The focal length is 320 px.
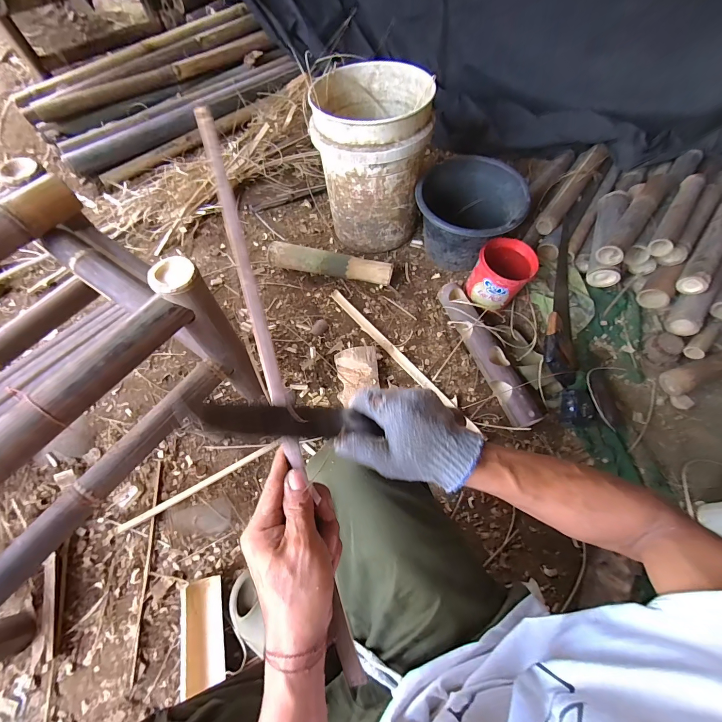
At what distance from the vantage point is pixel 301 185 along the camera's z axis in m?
1.155

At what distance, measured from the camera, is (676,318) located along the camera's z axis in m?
0.821

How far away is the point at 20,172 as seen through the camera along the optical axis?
0.559m

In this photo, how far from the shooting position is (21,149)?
47.74 inches

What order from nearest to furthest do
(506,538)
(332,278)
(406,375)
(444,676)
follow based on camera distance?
(444,676) < (506,538) < (406,375) < (332,278)

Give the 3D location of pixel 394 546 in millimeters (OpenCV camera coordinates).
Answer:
(39, 220, 385)

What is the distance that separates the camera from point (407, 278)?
38.42 inches

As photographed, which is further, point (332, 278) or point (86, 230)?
point (332, 278)

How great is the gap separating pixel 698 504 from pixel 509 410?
1.490 ft

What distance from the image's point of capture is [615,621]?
0.289 m

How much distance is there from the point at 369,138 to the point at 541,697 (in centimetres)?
89.5

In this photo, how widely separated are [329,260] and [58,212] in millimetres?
555

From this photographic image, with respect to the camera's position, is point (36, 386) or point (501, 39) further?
point (501, 39)

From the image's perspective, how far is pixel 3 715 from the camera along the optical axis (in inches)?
21.70

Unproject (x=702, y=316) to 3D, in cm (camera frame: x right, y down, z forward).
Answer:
(82.2, -10.7, 78.1)

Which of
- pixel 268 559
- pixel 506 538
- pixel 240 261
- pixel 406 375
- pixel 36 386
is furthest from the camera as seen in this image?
pixel 406 375

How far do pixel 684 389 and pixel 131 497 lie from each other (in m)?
1.305

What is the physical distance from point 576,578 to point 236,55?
1916mm

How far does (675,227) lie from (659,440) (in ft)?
1.727

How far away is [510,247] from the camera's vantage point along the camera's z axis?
85.3cm

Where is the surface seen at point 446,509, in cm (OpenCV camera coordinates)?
(18.7, 32.6, 71.4)

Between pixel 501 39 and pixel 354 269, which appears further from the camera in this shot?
pixel 501 39

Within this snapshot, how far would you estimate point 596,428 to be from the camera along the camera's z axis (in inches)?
30.09
